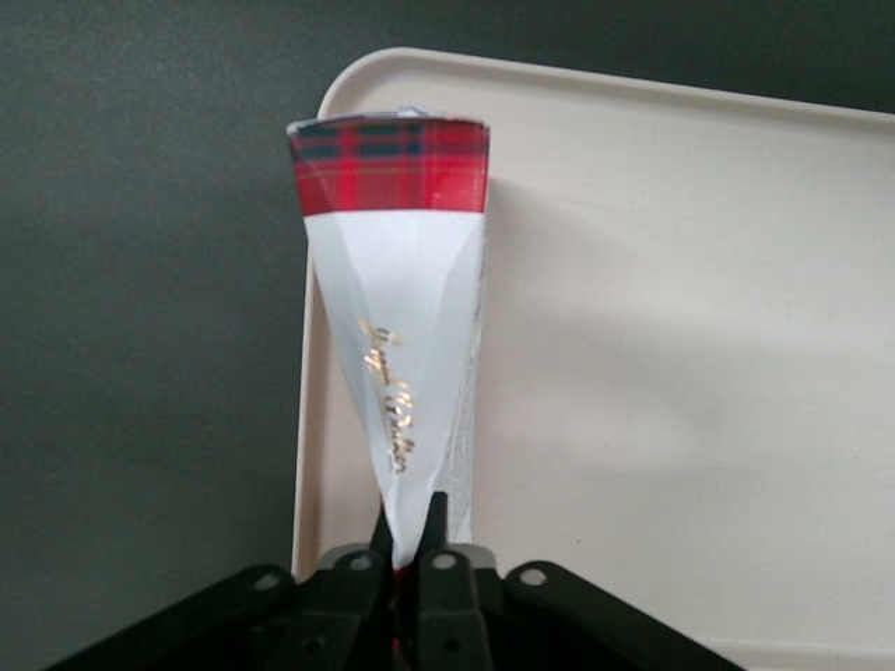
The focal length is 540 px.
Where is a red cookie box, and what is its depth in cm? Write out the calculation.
Pixel: (392, 281)
Opposite edges: (386, 115), (441, 488)
Apparent span = sqrt((441 - 386)^2 + (488 - 115)^2) = 377 px
True span ≈ 8.8 cm
Distance = focal length * true span / apparent span = 540 * 8.8 / 377 = 12.6 cm
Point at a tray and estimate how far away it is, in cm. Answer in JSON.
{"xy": [671, 350], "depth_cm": 24.4}
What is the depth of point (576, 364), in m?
0.24
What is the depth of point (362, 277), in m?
0.12
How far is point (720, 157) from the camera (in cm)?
22.8
